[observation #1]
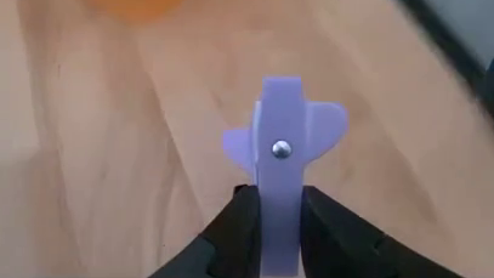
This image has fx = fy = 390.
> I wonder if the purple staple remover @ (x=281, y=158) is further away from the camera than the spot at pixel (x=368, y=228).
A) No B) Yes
B) Yes
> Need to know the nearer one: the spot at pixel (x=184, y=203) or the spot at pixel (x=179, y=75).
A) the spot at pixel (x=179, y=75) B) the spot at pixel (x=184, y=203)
B) the spot at pixel (x=184, y=203)
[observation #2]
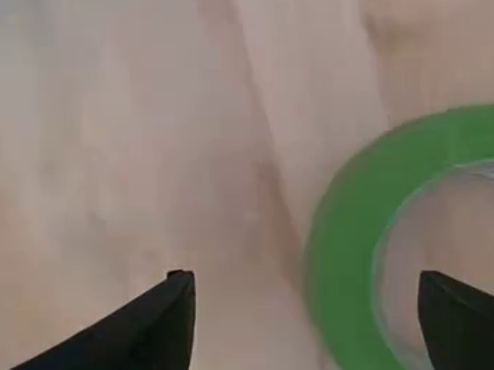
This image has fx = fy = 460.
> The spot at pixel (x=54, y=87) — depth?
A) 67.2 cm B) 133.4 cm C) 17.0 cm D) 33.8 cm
C) 17.0 cm
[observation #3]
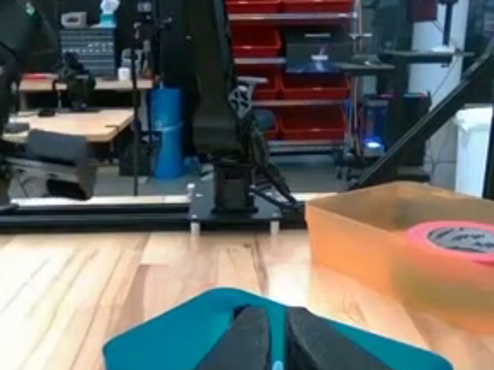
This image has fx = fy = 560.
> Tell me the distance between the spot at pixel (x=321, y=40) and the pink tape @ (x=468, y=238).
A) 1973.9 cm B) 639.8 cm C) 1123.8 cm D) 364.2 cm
D) 364.2 cm
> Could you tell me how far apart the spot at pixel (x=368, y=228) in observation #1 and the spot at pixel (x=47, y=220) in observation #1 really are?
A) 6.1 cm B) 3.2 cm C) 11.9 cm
C) 11.9 cm
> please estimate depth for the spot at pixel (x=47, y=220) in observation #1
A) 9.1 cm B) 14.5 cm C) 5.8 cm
B) 14.5 cm
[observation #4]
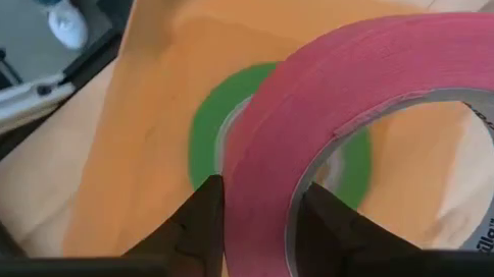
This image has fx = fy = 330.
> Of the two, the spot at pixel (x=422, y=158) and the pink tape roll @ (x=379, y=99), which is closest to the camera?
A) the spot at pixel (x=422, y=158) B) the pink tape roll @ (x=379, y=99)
B) the pink tape roll @ (x=379, y=99)
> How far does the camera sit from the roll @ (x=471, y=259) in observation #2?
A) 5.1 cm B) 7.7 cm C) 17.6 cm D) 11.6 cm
C) 17.6 cm
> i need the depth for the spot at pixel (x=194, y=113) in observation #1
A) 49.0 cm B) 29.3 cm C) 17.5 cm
C) 17.5 cm
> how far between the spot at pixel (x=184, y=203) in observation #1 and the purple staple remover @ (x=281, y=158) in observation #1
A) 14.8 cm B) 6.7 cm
B) 6.7 cm
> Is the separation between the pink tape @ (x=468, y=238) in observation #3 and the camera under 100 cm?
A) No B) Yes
B) Yes
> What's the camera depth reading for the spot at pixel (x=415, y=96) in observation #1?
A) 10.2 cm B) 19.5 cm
B) 19.5 cm
